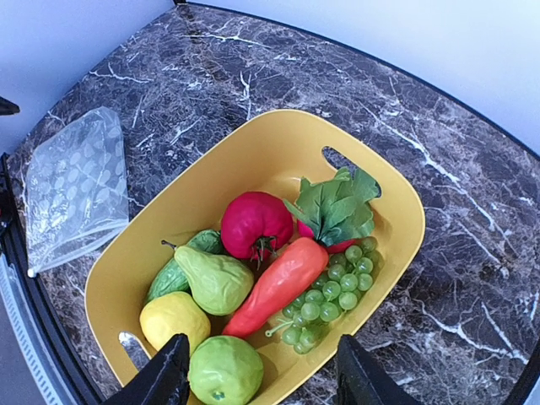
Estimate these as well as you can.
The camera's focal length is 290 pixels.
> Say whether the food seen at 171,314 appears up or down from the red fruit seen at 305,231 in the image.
down
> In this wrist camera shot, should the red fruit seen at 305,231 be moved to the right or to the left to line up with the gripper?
left
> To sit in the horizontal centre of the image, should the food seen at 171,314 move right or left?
right
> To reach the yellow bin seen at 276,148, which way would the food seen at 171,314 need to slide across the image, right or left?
right
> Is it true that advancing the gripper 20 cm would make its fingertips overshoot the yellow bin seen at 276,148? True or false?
false
